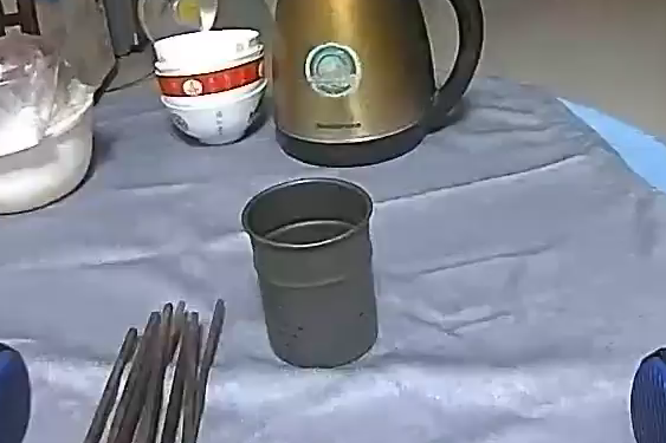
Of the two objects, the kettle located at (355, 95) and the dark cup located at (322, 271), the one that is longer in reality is the kettle.
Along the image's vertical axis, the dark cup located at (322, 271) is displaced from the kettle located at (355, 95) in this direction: down.
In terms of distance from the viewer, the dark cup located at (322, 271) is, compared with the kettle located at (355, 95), closer.
